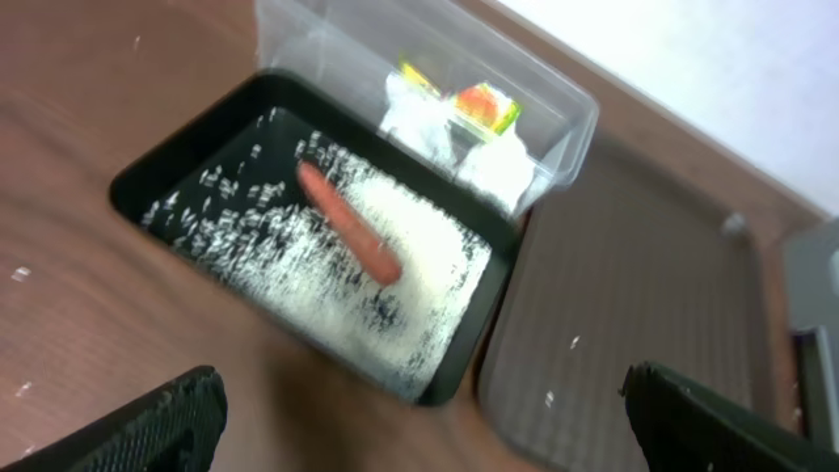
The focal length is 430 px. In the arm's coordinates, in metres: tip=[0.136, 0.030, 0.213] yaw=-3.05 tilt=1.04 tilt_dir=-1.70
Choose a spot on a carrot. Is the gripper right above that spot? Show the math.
Carrot: pixel (374, 255)
Where the gripper would land: (298, 452)
Offset right in the image ~ 0.033 m
Offset up in the image ~ 0.140 m
Image right, in the arm's axes = (cos(yaw), sin(yaw)) = (cos(-3.05), sin(-3.05)) = (-0.996, -0.091)
Image up, in the arm's axes = (-sin(yaw), cos(yaw)) = (0.091, -0.996)
Move = offset right * image right + offset up * image up = 0.033 * (-0.996, -0.091) + 0.140 * (0.091, -0.996) = (-0.020, -0.142) m
Target = tip + move = (0.136, 0.030) + (-0.020, -0.142) = (0.116, -0.112) m
Distance to move = sqrt((-0.020)**2 + (-0.142)**2) = 0.143 m
Lined up (within 0.02 m)? 0.143 >= 0.02, so no
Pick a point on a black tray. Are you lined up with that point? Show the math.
Black tray: pixel (216, 138)
Where the gripper would land: (298, 452)
Offset right in the image ~ -0.105 m
Offset up in the image ~ 0.230 m
Image right, in the arm's axes = (cos(yaw), sin(yaw)) = (cos(-3.05), sin(-3.05)) = (-0.996, -0.091)
Image up, in the arm's axes = (-sin(yaw), cos(yaw)) = (0.091, -0.996)
Move = offset right * image right + offset up * image up = -0.105 * (-0.996, -0.091) + 0.230 * (0.091, -0.996) = (0.126, -0.220) m
Target = tip + move = (0.136, 0.030) + (0.126, -0.220) = (0.262, -0.190) m
Distance to move = sqrt(0.126**2 + (-0.220)**2) = 0.254 m
Lined up (within 0.02 m)? 0.254 >= 0.02, so no
